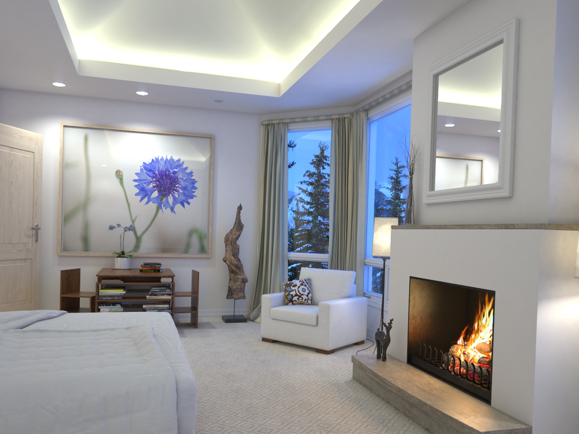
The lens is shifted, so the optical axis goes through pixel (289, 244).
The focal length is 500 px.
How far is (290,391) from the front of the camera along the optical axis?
334cm

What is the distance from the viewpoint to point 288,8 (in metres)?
4.20

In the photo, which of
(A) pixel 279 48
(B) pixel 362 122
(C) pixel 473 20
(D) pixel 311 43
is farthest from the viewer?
(B) pixel 362 122

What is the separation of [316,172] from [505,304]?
3618mm

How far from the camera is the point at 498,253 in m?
2.61

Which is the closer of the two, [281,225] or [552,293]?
[552,293]

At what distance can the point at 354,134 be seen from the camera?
541cm

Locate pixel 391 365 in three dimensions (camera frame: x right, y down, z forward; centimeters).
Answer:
(70, 83, 341)

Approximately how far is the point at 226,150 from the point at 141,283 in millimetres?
2008

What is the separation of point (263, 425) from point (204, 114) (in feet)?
13.7

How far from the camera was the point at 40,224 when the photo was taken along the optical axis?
5.32m

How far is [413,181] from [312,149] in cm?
253

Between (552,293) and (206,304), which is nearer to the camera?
(552,293)

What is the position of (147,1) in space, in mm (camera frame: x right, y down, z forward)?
(-1270, -2167, 4472)

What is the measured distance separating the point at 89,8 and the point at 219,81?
139 centimetres

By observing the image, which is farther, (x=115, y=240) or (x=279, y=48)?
(x=115, y=240)

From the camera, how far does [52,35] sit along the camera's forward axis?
3.79m

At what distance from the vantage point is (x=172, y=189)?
5.85 m

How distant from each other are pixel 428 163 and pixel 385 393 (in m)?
1.54

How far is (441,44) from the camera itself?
10.9 feet

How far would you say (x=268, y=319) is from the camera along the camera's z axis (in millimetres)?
4782

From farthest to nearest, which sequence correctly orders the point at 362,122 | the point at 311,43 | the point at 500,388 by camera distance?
the point at 362,122, the point at 311,43, the point at 500,388

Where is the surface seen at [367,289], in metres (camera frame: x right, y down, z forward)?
(0.82, 0.47, 5.24)
